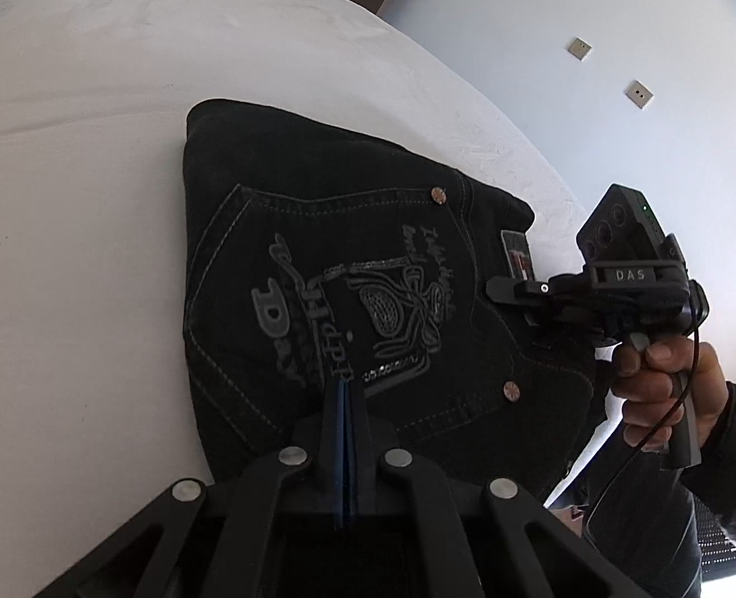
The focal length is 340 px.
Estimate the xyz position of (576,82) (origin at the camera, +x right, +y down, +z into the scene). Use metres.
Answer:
(0.824, -0.817, 0.944)

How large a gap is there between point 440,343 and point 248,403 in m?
0.091

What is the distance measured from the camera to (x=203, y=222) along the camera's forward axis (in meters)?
0.129

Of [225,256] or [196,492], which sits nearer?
[196,492]

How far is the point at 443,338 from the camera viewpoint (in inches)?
6.29

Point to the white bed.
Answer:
[59,193]

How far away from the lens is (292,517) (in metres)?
0.061

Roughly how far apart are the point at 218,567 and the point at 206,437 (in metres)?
0.069

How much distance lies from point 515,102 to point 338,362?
1.531 meters

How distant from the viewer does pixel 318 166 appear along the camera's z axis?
0.560 feet

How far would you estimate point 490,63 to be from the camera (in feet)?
4.121

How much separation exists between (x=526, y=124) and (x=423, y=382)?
1.450 metres

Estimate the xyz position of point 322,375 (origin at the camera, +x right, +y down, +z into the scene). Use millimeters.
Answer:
(-17, 28, 124)

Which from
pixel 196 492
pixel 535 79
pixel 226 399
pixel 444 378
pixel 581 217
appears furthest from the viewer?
pixel 535 79

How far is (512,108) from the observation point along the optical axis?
1231mm

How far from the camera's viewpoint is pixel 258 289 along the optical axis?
0.125m

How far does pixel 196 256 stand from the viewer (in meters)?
0.122

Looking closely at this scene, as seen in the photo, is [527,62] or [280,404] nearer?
[280,404]
